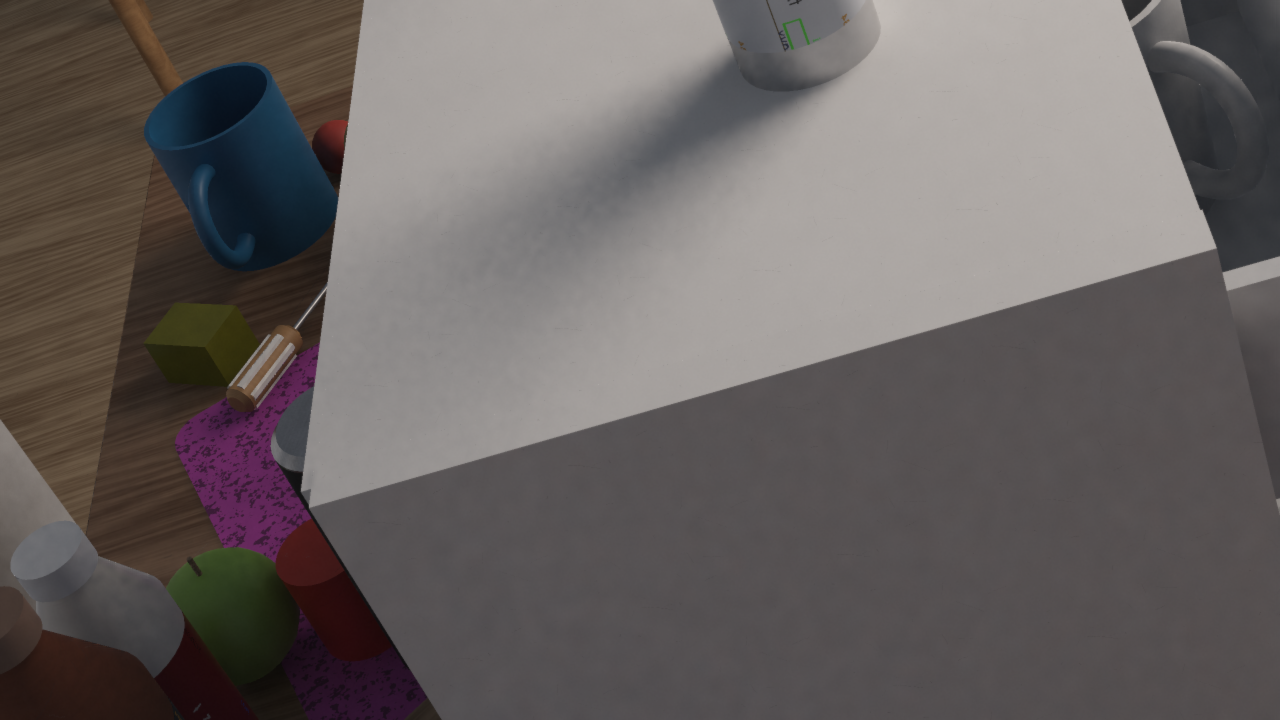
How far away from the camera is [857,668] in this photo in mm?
670

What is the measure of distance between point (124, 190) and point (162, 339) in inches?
67.13

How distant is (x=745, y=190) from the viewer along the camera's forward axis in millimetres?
662

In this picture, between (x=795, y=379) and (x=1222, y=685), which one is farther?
(x=1222, y=685)

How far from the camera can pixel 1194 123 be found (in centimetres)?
74.9

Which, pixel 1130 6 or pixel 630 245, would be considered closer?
pixel 630 245

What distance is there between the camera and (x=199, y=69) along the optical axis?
296.7 centimetres

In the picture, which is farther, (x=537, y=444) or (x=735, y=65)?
(x=735, y=65)

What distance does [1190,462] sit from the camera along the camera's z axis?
62.0cm

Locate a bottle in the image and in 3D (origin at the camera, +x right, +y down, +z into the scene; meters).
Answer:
(124, 618), at (-0.198, 0.099, 0.856)

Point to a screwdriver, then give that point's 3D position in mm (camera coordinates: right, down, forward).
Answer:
[268,363], at (-188, 2, 1127)

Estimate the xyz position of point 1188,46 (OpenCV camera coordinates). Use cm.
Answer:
(17.5, -10.0, 71.0)

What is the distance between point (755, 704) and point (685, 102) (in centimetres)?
19.0

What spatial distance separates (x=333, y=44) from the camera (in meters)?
2.89

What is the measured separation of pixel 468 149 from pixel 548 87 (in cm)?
3.6

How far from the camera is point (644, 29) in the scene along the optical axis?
75.0 centimetres

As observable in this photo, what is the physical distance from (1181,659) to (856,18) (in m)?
0.22

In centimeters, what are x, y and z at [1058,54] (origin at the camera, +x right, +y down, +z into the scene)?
(12.4, -9.0, 65.8)

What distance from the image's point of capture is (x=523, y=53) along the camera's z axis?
766 millimetres
